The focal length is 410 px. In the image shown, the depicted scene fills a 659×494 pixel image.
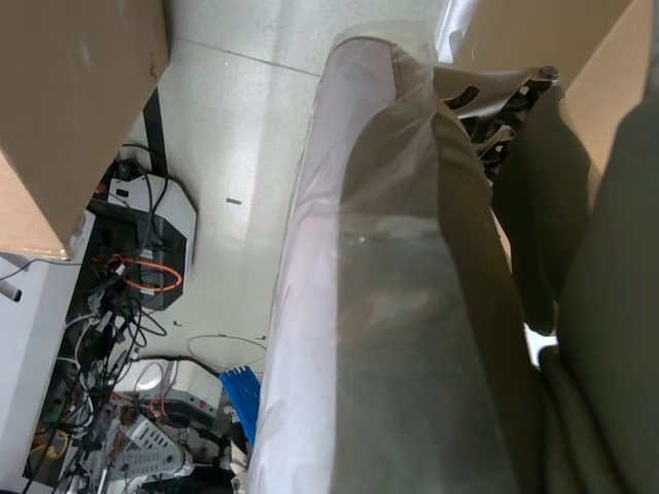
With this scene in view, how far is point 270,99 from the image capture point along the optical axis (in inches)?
31.82

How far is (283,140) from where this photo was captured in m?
0.897

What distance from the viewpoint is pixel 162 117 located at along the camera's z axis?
2.897ft

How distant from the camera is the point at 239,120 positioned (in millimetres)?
868

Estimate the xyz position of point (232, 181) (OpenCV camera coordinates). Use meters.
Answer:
(-0.255, -0.167, 1.037)

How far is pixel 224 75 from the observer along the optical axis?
77.8cm

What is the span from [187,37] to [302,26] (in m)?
0.210

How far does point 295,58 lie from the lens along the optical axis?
2.393 ft

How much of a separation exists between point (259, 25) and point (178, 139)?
35.9cm

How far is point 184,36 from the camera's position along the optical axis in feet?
2.353

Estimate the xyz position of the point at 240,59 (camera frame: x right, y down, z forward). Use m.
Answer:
(-0.169, -0.346, 0.744)

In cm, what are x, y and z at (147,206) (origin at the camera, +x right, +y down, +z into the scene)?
(-43.1, -9.5, 94.5)

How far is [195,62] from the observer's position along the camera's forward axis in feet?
2.490

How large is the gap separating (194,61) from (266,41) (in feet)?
0.494

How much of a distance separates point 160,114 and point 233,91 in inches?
7.51

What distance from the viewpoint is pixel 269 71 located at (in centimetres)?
75.6

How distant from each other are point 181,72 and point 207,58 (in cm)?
6.8
